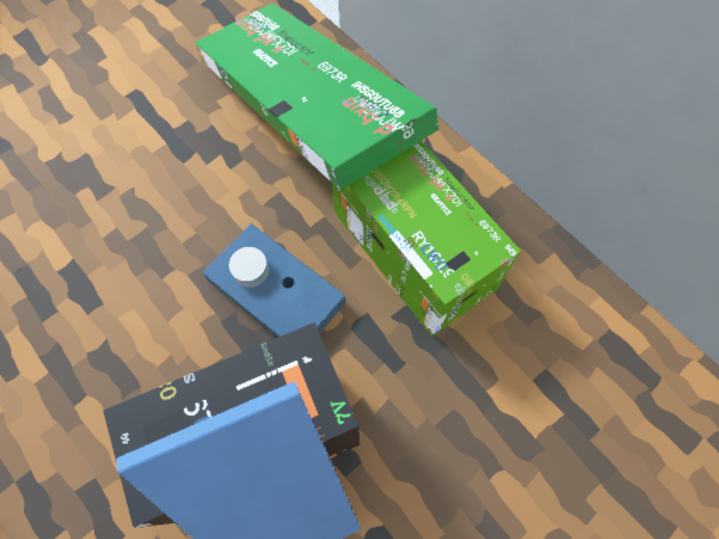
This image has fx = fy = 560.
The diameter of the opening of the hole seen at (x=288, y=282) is 0.7cm.
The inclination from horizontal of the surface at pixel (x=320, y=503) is 68°.
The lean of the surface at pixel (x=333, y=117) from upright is 70°.
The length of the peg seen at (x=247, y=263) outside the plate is 0.9cm.
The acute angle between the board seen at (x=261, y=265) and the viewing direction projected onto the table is 50°.
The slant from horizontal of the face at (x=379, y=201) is 0°.
